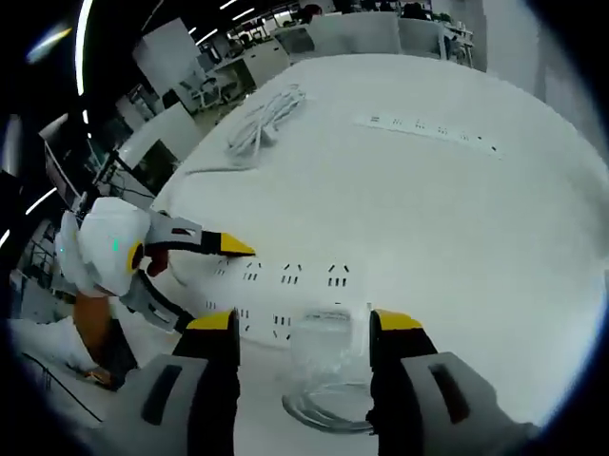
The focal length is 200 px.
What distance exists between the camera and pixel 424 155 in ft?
0.77

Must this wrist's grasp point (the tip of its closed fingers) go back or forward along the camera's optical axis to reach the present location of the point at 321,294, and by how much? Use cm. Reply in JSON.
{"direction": "forward", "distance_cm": 4.3}

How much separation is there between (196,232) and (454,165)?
333 mm

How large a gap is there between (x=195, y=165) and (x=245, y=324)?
1.348 ft

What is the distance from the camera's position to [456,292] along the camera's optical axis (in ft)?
0.48

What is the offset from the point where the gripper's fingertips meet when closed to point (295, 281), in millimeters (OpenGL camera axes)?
(-19, 6, -51)

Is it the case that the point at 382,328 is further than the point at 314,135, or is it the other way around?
the point at 314,135

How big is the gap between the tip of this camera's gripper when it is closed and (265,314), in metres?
0.07

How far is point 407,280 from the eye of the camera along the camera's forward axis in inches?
6.70

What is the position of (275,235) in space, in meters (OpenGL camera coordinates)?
(-0.035, -0.009, -0.245)

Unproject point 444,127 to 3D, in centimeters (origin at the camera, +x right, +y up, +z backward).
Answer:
(23.9, 16.9, -24.8)

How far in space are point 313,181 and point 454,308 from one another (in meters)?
0.23

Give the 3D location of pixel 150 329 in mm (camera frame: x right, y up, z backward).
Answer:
(-257, -171, -232)

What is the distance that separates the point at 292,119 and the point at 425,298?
39.9cm

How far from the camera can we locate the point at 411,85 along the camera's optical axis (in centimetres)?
34.5

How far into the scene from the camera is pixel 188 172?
0.42m

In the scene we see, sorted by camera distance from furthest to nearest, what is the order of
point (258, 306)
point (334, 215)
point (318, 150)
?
point (318, 150)
point (334, 215)
point (258, 306)

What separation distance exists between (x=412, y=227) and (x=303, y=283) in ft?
0.42

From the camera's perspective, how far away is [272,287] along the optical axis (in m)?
0.18

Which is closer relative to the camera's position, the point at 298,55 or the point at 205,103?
the point at 298,55

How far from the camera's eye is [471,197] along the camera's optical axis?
0.598ft

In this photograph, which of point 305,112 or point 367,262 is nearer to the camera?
point 367,262

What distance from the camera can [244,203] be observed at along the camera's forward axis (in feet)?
0.96

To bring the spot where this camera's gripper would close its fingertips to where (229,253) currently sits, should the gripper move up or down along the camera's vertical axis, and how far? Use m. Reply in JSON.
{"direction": "up", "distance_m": 0.027}

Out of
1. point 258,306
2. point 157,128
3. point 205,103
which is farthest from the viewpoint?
point 205,103

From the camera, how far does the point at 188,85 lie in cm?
254.6

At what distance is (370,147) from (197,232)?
257 mm
